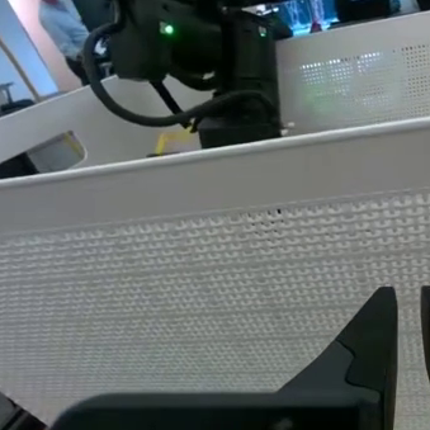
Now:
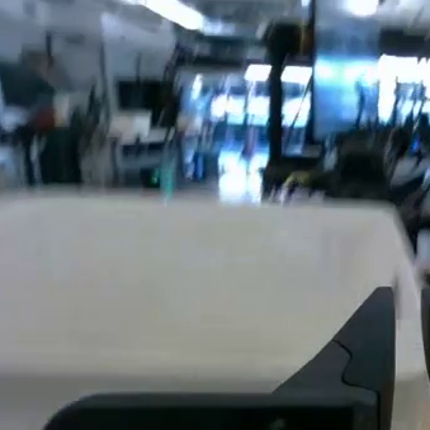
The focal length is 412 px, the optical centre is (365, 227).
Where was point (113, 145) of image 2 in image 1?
hidden
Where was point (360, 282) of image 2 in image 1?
out of view
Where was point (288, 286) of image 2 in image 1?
[386, 117]
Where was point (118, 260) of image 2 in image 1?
hidden
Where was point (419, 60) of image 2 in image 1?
out of view
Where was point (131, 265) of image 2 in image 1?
hidden
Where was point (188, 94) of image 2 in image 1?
out of view
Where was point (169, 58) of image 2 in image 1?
out of view
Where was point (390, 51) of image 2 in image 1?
out of view
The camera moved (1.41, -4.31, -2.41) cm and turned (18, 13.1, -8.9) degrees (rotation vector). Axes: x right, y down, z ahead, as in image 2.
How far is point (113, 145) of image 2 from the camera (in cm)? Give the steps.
In image 1: hidden, so can't triangulate
Depth ≈ 359.2 cm
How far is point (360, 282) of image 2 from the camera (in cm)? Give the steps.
In image 1: out of view, so can't triangulate
Depth ≈ 42.6 cm
